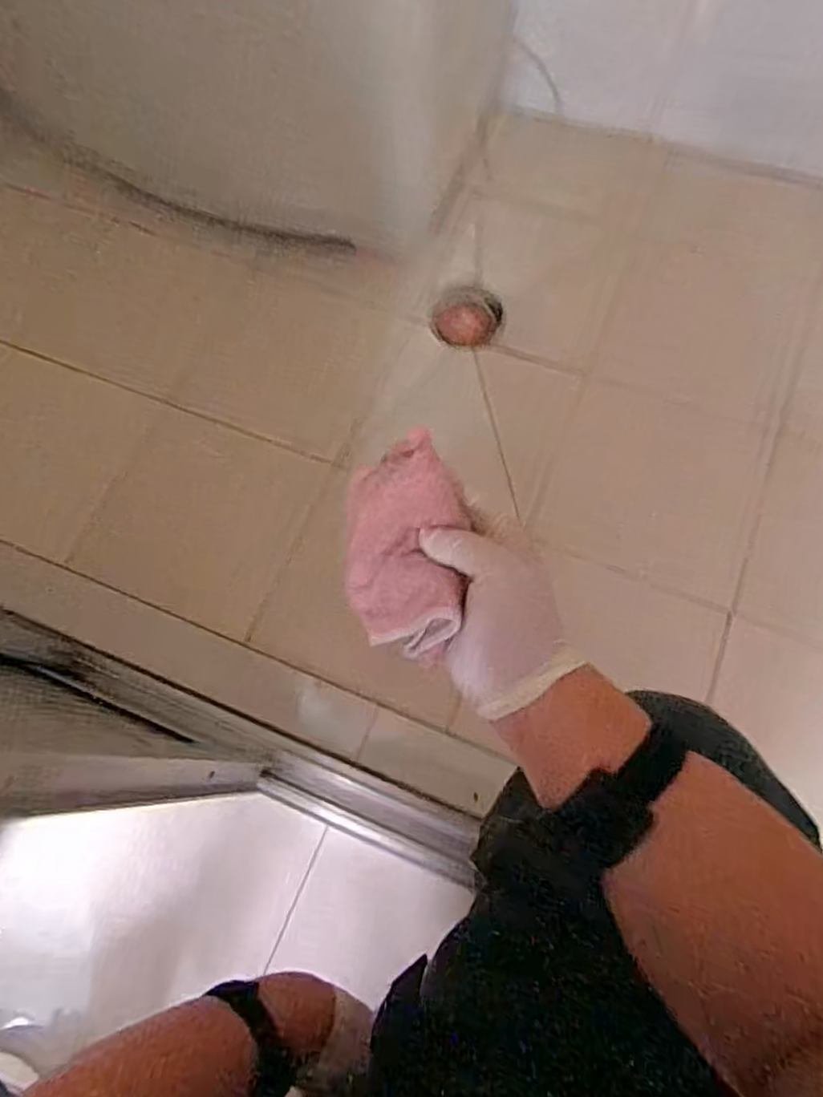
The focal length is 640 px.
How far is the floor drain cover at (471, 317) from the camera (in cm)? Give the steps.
Endpoints: (428, 318), (504, 318)
Actual size: about 12.7 cm
Size in the image = 504 - 428 = 76 px
Distance = focal length * actual size / size in the image = 640 * 12.7 / 76 = 106.9 cm
